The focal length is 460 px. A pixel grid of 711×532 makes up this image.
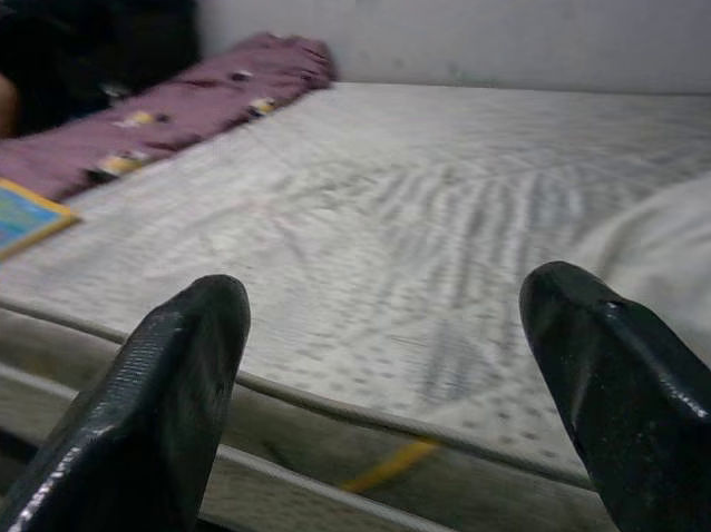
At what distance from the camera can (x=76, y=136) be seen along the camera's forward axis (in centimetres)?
100.2

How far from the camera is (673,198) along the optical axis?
354 millimetres

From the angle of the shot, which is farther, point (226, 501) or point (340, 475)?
point (226, 501)

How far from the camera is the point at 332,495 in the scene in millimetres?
354

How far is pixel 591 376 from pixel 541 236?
0.535 metres

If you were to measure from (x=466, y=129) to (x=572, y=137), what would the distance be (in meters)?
0.216

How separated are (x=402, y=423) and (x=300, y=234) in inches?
12.72

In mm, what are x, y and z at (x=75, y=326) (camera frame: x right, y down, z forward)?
(-279, 61, 457)

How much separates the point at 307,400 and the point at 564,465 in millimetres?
188

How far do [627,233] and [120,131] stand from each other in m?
1.034

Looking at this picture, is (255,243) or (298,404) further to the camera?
(255,243)

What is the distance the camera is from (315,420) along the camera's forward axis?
0.354 metres

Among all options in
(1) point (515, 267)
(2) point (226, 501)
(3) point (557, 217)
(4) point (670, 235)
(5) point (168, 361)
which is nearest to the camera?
(5) point (168, 361)

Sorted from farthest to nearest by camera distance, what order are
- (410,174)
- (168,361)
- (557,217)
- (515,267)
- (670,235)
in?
(410,174) → (557,217) → (515,267) → (670,235) → (168,361)

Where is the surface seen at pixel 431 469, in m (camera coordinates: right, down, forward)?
(0.054, 0.144, 0.323)

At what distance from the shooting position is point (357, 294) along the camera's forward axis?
47.5cm

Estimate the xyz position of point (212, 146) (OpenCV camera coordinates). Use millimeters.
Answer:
(-297, -248, 949)

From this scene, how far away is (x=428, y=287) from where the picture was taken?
18.93 inches

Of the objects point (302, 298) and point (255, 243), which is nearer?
point (302, 298)

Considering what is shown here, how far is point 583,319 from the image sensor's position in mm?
78

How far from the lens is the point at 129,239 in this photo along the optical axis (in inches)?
23.63

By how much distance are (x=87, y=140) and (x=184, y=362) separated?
108.3cm

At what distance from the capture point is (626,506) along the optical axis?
0.068 meters
